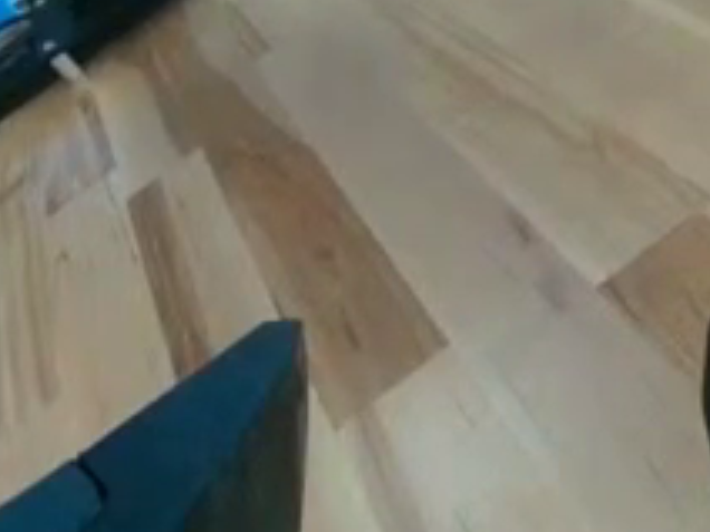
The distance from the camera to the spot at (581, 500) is 27.0 cm.
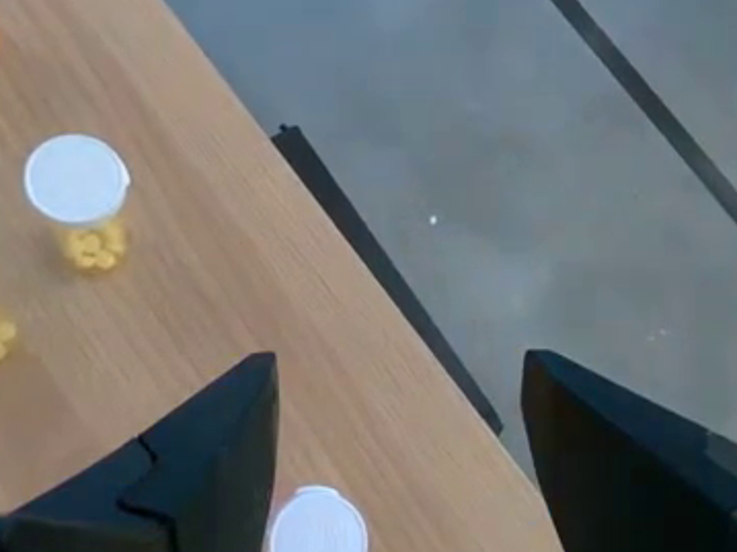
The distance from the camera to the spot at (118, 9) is 26.2 cm.
